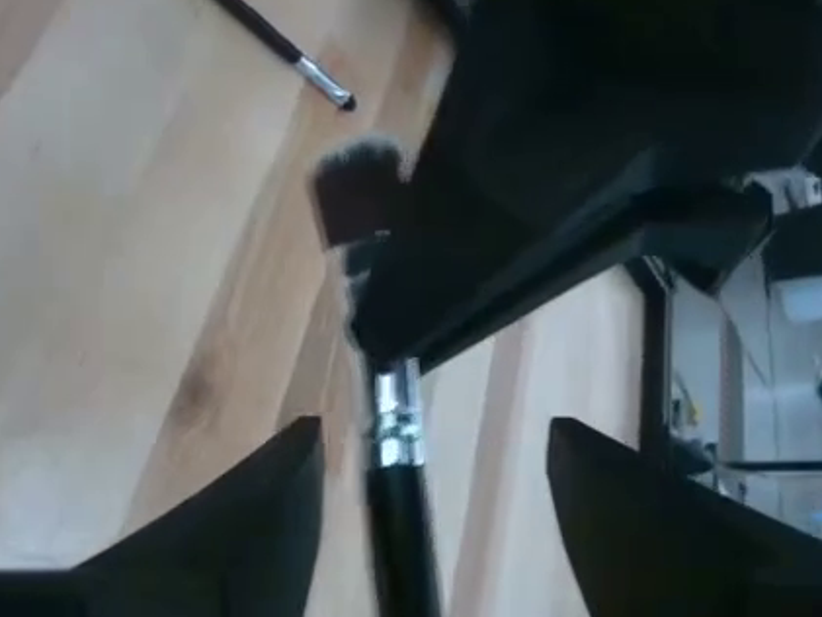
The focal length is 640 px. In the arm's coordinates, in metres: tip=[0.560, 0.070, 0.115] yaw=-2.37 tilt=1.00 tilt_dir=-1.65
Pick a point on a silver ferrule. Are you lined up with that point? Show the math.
Silver ferrule: pixel (395, 403)
Spot straight below the gripper: (90, 455)
Offset right in the image ≈ -0.014 m (as if seen from straight overhead; perspective puts the point's pixel right of the landing spot)
Offset up in the image ≈ 0.004 m
Image right, in the arm's axes = (cos(yaw), sin(yaw)) = (cos(-2.37), sin(-2.37)) = (-0.717, -0.697)
Image up, in the arm's axes = (-sin(yaw), cos(yaw)) = (0.697, -0.717)
Move = offset right × image right + offset up × image up = -0.014 × (-0.717, -0.697) + 0.004 × (0.697, -0.717) = (0.013, 0.007) m
New position = tip + move = (0.560, 0.070) + (0.013, 0.007) = (0.573, 0.077) m
Length of the move = √(0.013² + 0.007²) = 0.015 m
Lined up (within 0.02 m)? 0.015 < 0.02, so yes
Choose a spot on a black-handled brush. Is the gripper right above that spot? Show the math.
Black-handled brush: pixel (268, 36)
Spot straight below the gripper: (90, 455)
Offset right in the image ≈ 0.058 m
Offset up in the image ≈ 0.179 m
Image right, in the arm's axes = (cos(yaw), sin(yaw)) = (cos(-2.37), sin(-2.37)) = (-0.717, -0.697)
Image up, in the arm's axes = (-sin(yaw), cos(yaw)) = (0.697, -0.717)
Move = offset right × image right + offset up × image up = 0.058 × (-0.717, -0.697) + 0.179 × (0.697, -0.717) = (0.083, -0.169) m
New position = tip + move = (0.560, 0.070) + (0.083, -0.169) = (0.643, -0.099) m
Length of the move = √(0.083² + (-0.169)²) = 0.188 m
Lined up (within 0.02 m)? 0.188 ≥ 0.02, so no
